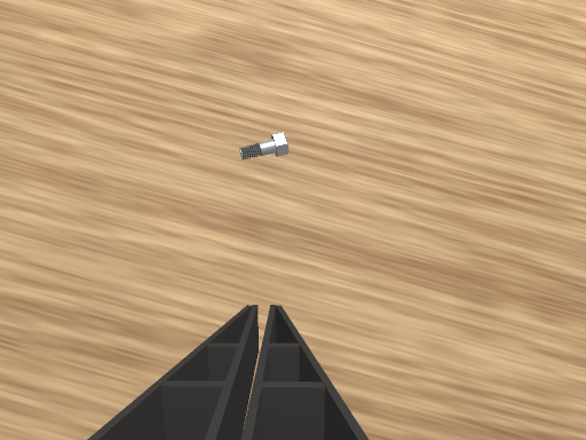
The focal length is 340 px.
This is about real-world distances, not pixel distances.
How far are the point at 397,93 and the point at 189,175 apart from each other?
142mm

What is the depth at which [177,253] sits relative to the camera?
0.597 feet

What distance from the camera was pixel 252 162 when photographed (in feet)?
0.654

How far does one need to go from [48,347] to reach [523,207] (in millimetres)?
270

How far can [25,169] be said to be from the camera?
189 millimetres

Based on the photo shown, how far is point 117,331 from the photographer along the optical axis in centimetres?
16.9

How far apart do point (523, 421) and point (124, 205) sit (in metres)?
0.238

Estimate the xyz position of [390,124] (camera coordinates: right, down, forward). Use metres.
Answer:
(0.062, -0.060, 0.213)

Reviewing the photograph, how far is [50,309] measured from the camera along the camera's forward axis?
17.0 cm

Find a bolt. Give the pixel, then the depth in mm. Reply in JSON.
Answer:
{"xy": [267, 147], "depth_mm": 192}

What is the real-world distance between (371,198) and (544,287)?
0.108 meters

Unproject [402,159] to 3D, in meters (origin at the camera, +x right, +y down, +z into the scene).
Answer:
(0.067, -0.037, 0.206)

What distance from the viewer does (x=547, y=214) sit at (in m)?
0.203

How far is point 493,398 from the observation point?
0.567 feet

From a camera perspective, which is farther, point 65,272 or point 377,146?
point 377,146

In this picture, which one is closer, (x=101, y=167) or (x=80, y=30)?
(x=101, y=167)

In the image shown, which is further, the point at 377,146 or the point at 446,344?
the point at 377,146

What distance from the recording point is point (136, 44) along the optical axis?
216mm
